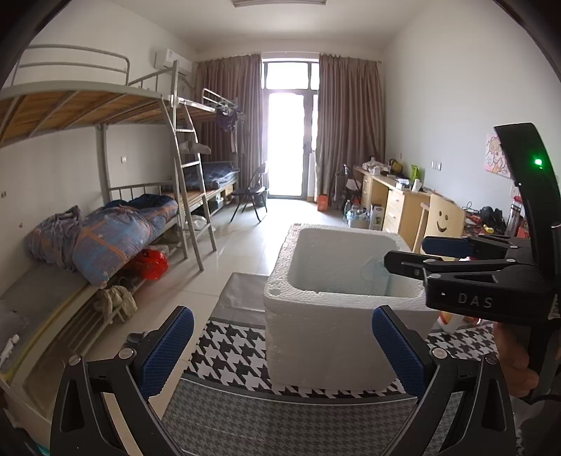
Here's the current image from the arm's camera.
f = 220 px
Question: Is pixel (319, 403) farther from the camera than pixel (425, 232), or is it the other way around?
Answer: pixel (425, 232)

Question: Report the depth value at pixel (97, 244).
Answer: 0.756m

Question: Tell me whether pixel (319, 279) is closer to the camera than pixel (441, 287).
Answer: no

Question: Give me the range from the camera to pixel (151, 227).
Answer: 1.274m

